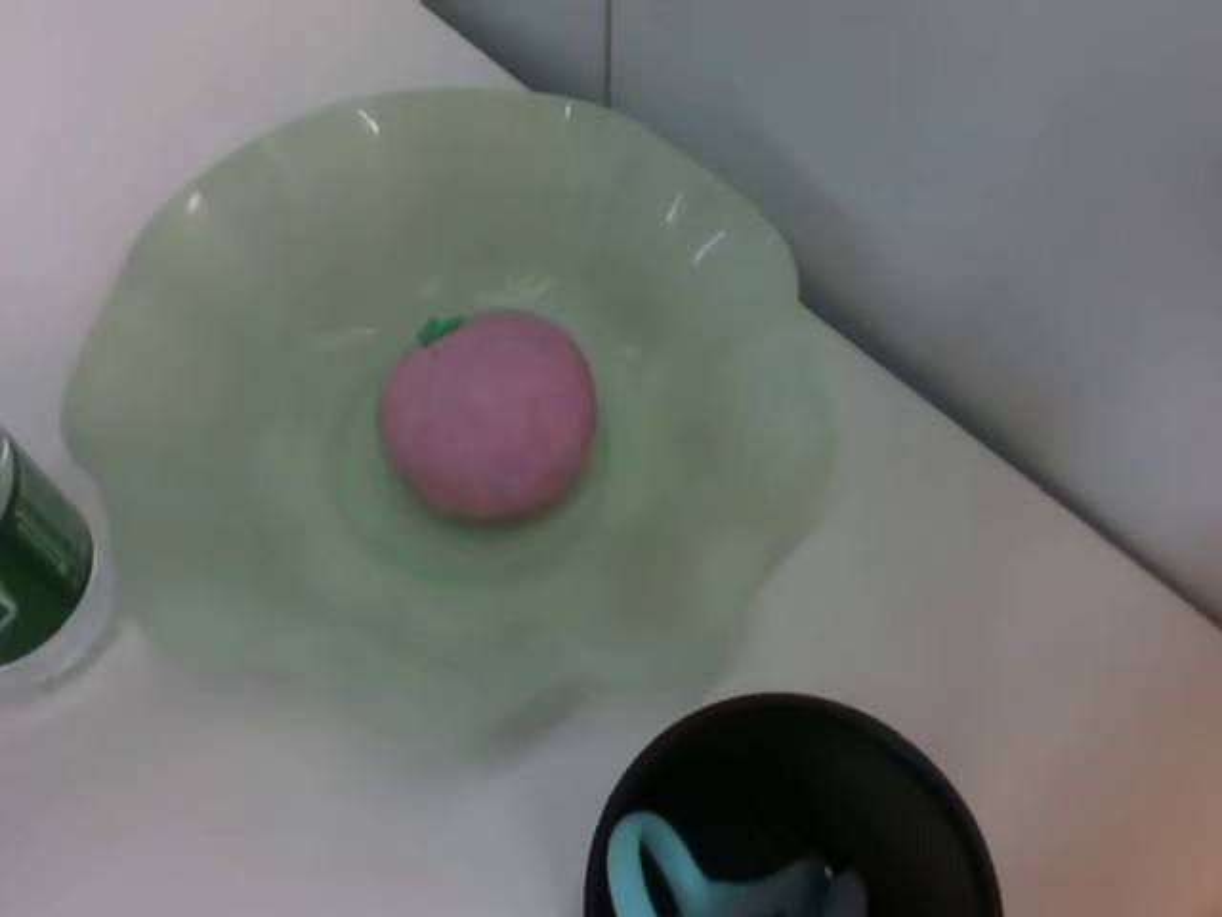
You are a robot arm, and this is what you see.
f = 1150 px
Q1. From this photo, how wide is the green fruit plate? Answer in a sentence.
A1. From the image, the width of the green fruit plate is estimated at 22.4 cm.

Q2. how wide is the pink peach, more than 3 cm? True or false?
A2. true

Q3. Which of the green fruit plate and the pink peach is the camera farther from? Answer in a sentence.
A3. Of the green fruit plate and the pink peach, the more distant from the viewpoint is the green fruit plate.

